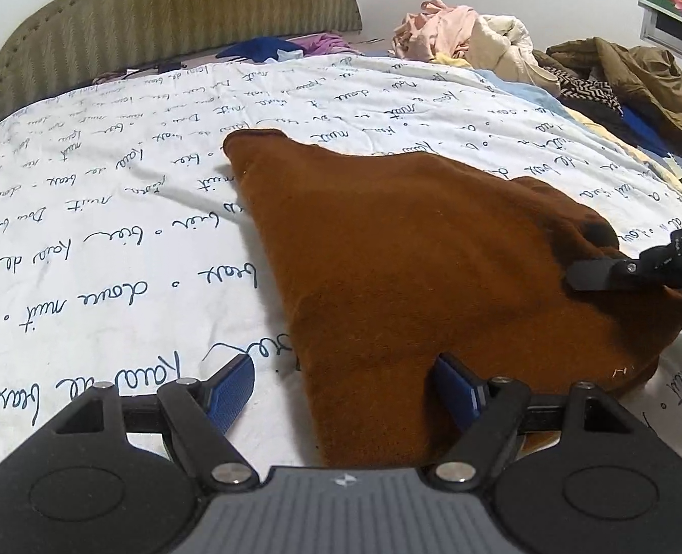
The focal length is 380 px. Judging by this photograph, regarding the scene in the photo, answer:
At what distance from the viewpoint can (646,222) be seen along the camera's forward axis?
30.4 cm

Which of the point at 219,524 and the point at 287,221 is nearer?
the point at 219,524

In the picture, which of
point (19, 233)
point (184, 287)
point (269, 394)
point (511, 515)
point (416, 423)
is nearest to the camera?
point (511, 515)

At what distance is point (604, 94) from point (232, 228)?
1.072 metres

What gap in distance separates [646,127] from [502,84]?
21.58 inches

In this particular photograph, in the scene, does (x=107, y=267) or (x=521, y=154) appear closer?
(x=107, y=267)

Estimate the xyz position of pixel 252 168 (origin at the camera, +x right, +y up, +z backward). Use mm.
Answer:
(-68, 82, -276)

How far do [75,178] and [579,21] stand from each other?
220.2cm

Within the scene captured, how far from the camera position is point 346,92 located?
1.703 ft

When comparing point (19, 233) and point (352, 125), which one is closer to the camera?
point (19, 233)

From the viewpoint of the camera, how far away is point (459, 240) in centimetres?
18.9

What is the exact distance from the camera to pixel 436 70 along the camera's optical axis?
24.71 inches

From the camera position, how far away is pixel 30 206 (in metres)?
0.266

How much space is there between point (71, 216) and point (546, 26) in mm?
2184

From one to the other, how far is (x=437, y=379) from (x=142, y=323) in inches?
6.07

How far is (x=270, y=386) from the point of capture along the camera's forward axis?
168 mm

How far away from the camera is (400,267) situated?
171mm

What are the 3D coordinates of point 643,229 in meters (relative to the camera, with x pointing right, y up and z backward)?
(0.305, 0.046, -0.294)

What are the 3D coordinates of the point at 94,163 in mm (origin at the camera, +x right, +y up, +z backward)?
(-262, 119, -330)

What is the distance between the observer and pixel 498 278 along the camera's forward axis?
0.169 meters

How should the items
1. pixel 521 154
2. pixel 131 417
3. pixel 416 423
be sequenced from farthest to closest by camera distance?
pixel 521 154
pixel 416 423
pixel 131 417

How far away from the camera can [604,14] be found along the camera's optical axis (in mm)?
1243

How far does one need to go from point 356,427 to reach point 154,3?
4.705ft
